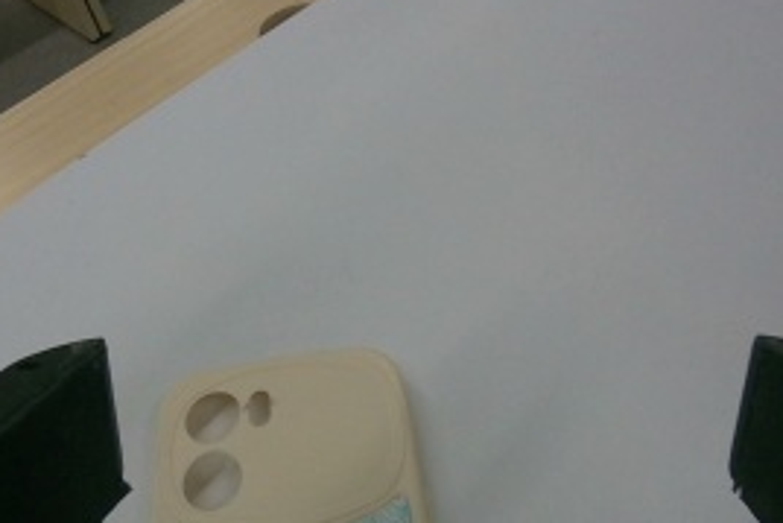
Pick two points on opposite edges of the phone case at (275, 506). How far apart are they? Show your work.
True span ≈ 8.3 cm
Edges: (156, 506), (425, 506)
Apparent span = 425 - 156 = 269 px
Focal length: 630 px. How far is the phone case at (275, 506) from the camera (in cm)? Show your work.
Distance = focal length · true span / apparent span = 630 · 8.3 / 269 = 19.4 cm
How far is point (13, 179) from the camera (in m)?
0.324
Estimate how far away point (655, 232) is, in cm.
24.7
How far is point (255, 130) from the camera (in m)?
0.298
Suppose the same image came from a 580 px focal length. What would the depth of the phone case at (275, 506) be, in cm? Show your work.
Distance = focal length · true span / apparent span = 580 · 8.3 / 269 = 17.9 cm
